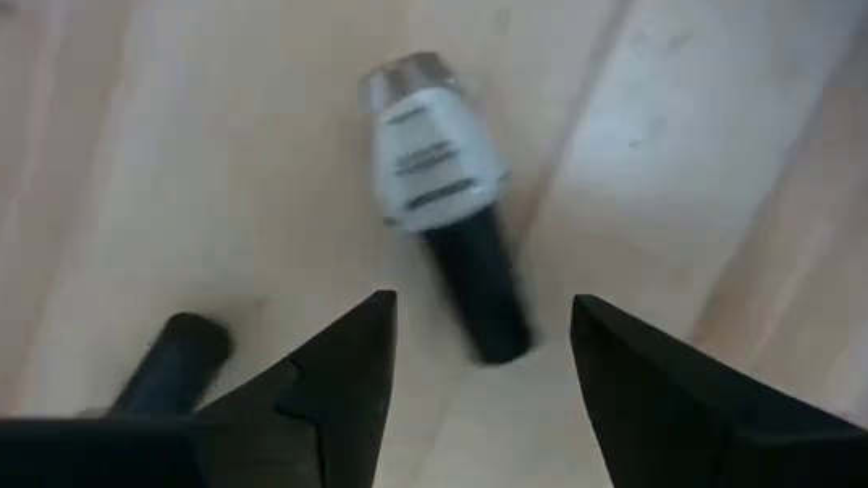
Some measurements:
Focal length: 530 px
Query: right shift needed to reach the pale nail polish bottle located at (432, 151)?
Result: no
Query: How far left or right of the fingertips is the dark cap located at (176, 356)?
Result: Close to 6.5 cm left.
